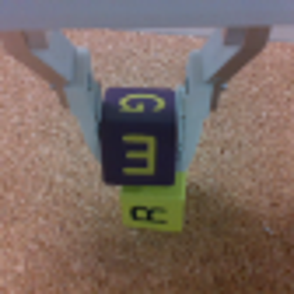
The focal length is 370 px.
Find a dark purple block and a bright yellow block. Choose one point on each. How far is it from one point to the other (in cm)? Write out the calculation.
Dark purple block: at (138, 127), depth ≈ 18.3 cm
Bright yellow block: at (155, 208), depth ≈ 19.7 cm
Difference across the image ≈ 4.3 cm
Depth difference = 19.7 − 18.3 = 1.4 cm
Distance = √(difference across the image² + depth difference²) = √(4.3² + 1.4²) = 4.5 cm
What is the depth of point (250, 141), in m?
0.26
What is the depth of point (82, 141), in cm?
26.0
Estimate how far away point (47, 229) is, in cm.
21.2
